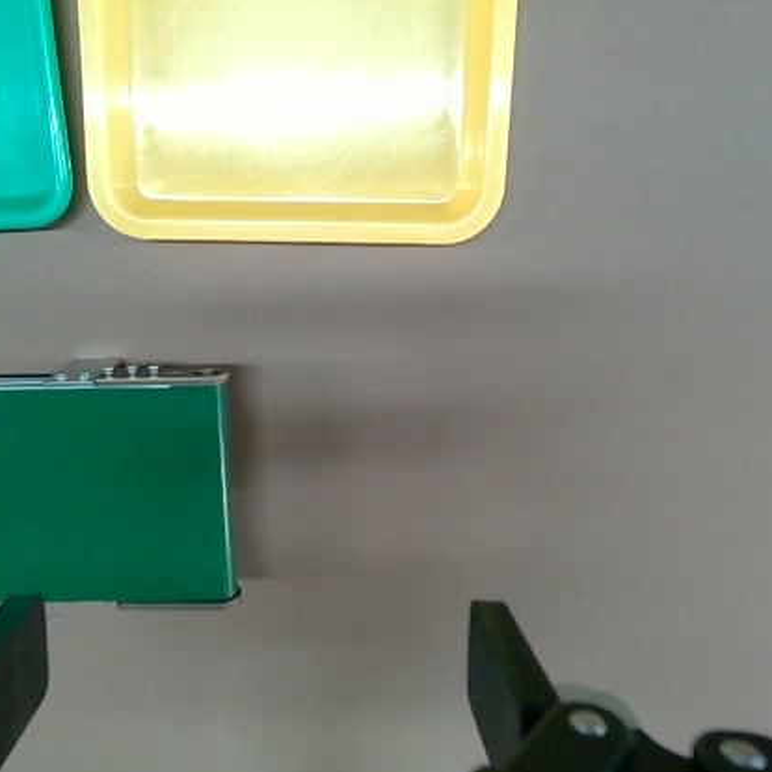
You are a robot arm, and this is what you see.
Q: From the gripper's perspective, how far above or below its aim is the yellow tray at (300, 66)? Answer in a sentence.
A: In tool coordinates, the vertical delta from the gripper's pointing axis to the yellow tray at (300, 66) is 21.1 cm up.
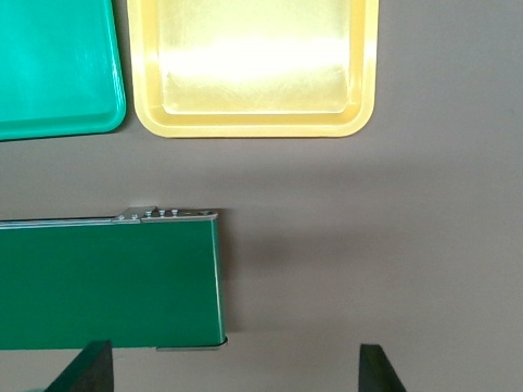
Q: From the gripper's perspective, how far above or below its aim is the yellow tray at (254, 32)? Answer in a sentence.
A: In tool coordinates, the vertical delta from the gripper's pointing axis to the yellow tray at (254, 32) is 21.3 cm up.
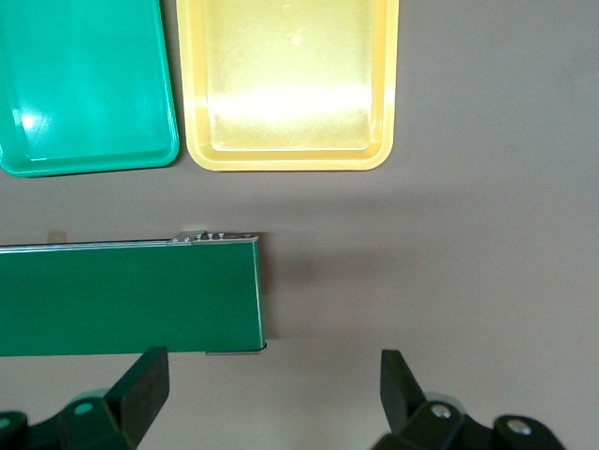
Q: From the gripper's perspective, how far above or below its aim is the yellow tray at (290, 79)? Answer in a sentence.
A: In tool coordinates, the vertical delta from the gripper's pointing axis to the yellow tray at (290, 79) is 21.4 cm up.
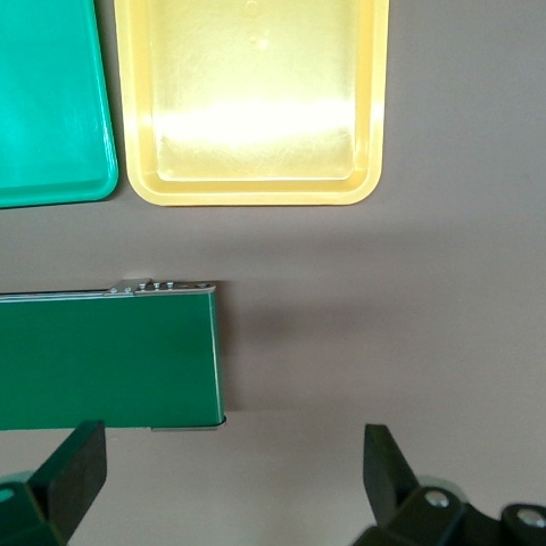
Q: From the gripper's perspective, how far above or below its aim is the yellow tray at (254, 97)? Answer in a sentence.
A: In tool coordinates, the vertical delta from the gripper's pointing axis to the yellow tray at (254, 97) is 21.1 cm up.
